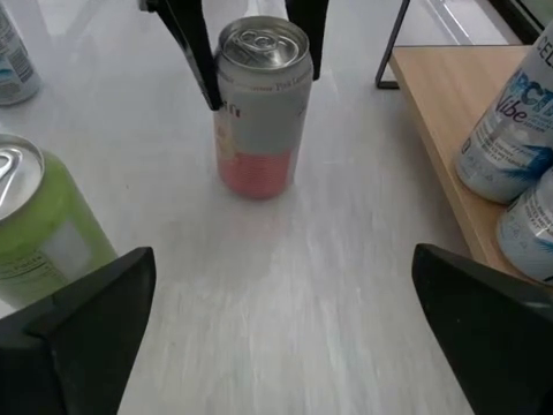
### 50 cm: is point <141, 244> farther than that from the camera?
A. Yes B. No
B.

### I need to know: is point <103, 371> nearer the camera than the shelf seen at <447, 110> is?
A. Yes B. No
A.

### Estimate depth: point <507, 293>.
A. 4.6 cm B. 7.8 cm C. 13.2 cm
B.

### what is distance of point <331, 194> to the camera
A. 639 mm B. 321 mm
B.

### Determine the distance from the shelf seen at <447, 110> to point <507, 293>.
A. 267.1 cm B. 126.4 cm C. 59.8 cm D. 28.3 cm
D.

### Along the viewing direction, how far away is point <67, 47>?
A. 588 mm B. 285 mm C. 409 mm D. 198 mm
C.

